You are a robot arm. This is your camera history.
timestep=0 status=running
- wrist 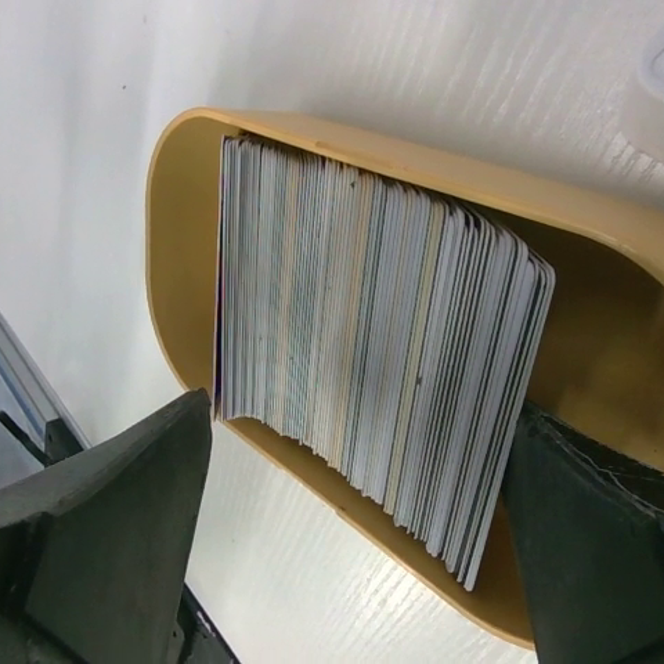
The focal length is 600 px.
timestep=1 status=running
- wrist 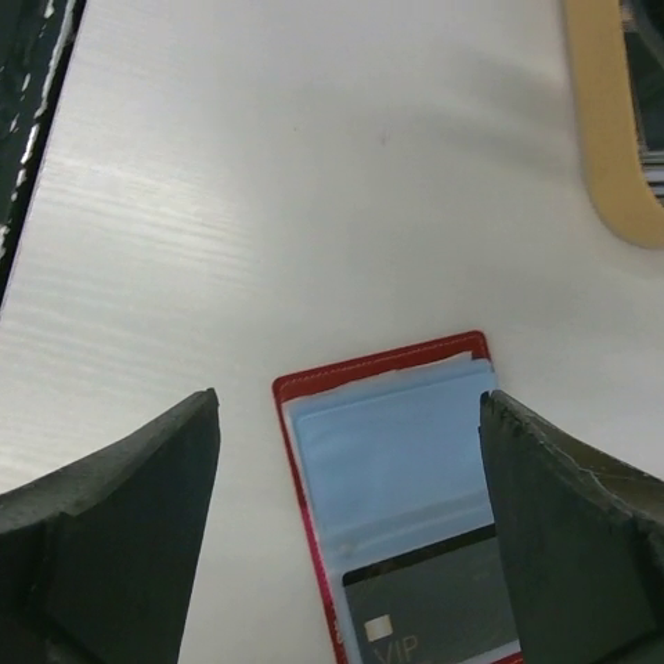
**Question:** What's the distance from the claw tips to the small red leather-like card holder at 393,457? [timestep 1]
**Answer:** ~12.7 centimetres

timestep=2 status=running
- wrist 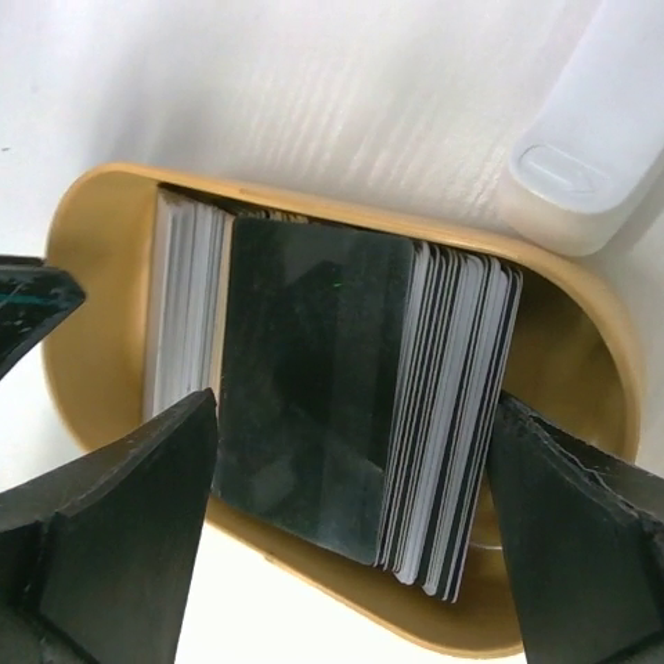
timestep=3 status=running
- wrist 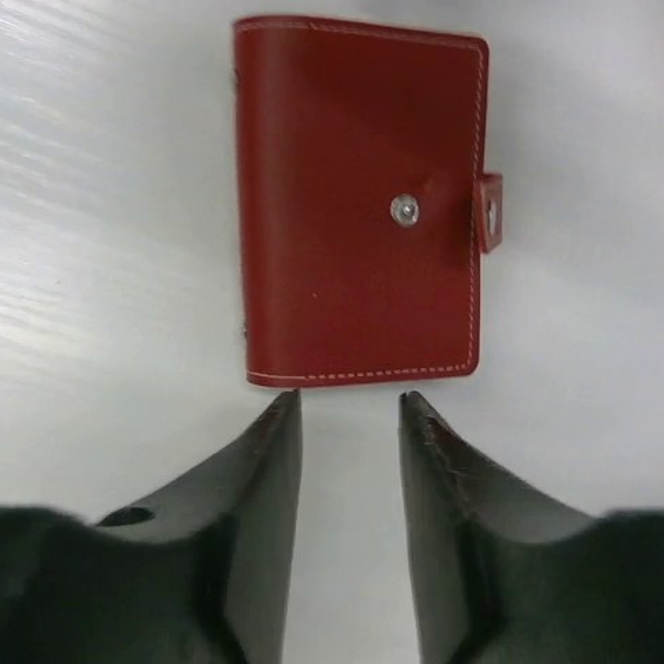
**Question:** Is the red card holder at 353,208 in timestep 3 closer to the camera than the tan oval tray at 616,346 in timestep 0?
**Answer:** nope

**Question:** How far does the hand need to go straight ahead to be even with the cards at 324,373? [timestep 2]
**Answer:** ~0.7 centimetres

